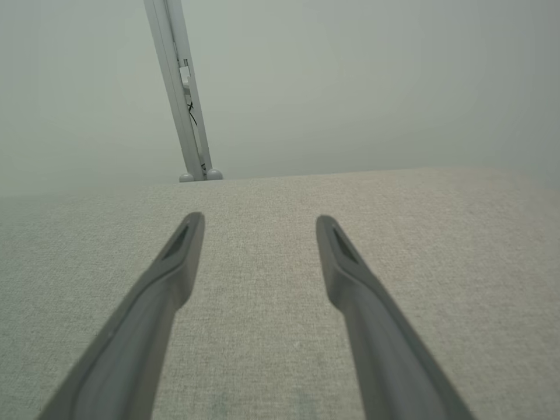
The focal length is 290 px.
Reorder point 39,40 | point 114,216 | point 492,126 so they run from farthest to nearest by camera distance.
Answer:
point 492,126
point 39,40
point 114,216

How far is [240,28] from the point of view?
1.818 feet

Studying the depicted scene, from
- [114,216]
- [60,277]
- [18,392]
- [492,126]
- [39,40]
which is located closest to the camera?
[18,392]

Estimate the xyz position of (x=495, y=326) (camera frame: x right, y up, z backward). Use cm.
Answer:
(14.8, -8.0, -20.0)

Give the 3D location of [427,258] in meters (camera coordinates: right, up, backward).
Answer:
(0.128, -0.042, -0.256)

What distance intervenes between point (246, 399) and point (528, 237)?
29.1cm

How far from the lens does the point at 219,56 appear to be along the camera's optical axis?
0.583 meters

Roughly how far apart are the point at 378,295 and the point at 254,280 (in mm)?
175

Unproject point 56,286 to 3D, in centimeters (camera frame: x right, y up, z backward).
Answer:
(-20.1, -6.9, -24.2)

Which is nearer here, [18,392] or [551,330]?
[18,392]

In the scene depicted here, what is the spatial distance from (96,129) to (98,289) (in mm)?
564

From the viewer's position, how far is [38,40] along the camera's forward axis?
1.784 ft

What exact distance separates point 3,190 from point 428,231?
3.420 ft

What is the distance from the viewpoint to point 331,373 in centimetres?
17.7

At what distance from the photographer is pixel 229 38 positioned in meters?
0.564

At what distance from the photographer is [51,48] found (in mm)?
553

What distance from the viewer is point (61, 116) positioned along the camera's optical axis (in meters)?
0.631

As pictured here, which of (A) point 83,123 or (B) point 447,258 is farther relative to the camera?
(A) point 83,123

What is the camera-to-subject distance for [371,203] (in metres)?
0.333

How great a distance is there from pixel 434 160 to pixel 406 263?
1.783 ft

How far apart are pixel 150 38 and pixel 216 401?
64.4cm

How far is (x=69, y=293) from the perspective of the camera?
0.768 feet

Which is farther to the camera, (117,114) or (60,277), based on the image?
(117,114)
